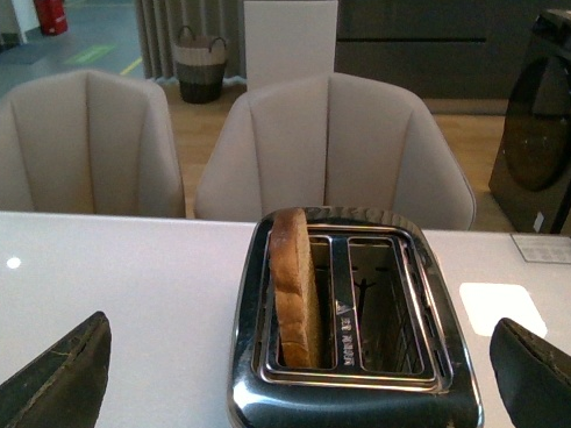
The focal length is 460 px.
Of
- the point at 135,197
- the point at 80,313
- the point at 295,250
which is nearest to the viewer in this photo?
the point at 295,250

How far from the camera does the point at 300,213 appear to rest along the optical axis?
0.359 m

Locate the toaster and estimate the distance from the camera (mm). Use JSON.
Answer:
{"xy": [354, 373], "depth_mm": 279}

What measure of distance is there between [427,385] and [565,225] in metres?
1.826

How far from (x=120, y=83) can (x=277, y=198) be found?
15.66 inches

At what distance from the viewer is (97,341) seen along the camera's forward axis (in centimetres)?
8.9

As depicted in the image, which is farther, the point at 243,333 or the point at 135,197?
the point at 135,197

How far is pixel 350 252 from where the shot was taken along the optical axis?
1.347 feet

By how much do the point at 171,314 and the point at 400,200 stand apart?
0.505 metres

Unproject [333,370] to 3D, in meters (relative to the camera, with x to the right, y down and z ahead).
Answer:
(0.029, 0.096, 0.281)

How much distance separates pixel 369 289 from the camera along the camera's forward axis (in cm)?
43.3

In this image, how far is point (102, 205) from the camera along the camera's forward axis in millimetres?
990

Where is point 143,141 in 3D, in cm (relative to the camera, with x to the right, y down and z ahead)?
(-28.1, -14.4, 90.7)

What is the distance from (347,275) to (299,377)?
0.369 feet

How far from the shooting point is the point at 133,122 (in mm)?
916

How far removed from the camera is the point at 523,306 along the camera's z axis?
0.618 metres

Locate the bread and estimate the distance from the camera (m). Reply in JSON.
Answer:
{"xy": [292, 286], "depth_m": 0.302}

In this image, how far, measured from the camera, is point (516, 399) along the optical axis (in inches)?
3.62

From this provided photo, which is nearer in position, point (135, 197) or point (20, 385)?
point (20, 385)
